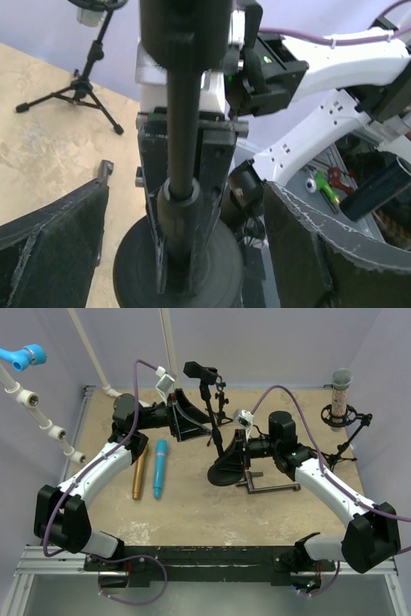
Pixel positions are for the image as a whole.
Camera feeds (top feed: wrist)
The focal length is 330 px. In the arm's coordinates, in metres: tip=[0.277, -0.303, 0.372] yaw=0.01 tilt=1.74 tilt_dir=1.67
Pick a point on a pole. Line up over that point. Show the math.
Pole: pixel (182, 130)
Going straight down, the gripper lands at: (178, 196)
Offset right in the picture ~ -0.020 m
Offset up in the picture ~ -0.022 m (measured parallel to the ground, though from here the point appears above the landing spot)
Picture right, in the arm's axes = (cos(yaw), sin(yaw)) = (cos(0.01), sin(0.01)) = (1.000, 0.010)
Picture up, in the arm's axes = (-sin(yaw), cos(yaw)) = (-0.010, 1.000)
Move = offset right * picture right + offset up * picture up = -0.020 * (1.000, 0.010) + (-0.022) * (-0.010, 1.000) = (-0.020, -0.022) m
Target = tip + move = (0.277, -0.303) + (-0.020, -0.022) = (0.257, -0.325) m
Distance to move = sqrt((-0.020)**2 + (-0.022)**2) = 0.030 m
Lined up before moving (within 0.02 m)? 0.030 >= 0.02, so no
